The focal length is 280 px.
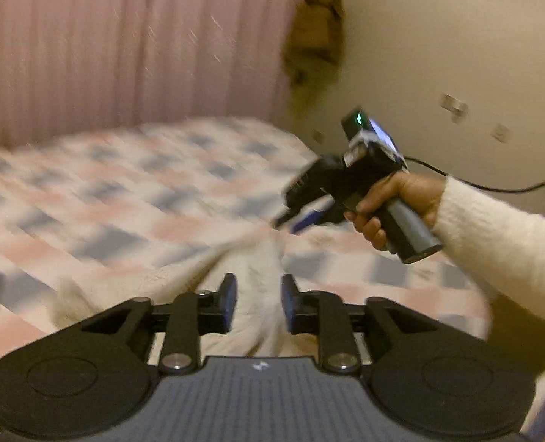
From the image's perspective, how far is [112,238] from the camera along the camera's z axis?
0.640 m

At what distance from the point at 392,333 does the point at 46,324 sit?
2.007 ft

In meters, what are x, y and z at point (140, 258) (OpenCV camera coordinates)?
(-0.307, 0.091, 0.609)

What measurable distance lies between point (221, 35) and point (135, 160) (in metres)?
1.219

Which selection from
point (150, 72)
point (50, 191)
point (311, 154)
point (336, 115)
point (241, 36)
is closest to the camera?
point (50, 191)

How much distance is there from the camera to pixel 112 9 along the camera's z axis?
3.640 ft

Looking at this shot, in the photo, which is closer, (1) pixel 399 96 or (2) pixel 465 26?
(2) pixel 465 26

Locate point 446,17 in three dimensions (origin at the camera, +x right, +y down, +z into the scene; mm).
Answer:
(1101, -1235, 1150)

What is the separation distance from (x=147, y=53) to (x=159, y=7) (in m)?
0.322

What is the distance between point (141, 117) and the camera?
1.653 m

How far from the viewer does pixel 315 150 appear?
2462 mm

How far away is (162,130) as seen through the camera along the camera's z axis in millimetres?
1218

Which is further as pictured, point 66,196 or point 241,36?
point 241,36

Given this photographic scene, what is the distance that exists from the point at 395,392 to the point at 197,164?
107.1cm

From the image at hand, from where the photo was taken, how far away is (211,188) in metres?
0.928

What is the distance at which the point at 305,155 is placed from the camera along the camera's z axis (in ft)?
4.141

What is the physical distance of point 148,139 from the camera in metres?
1.115

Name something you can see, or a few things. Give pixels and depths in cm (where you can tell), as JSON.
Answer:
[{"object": "cream fleece garment", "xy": [175, 285]}, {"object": "pink curtain", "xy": [114, 46], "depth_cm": 126.8}, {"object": "checked bedspread", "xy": [88, 197], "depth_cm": 74.7}, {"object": "cream wall", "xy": [456, 46], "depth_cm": 119.5}]
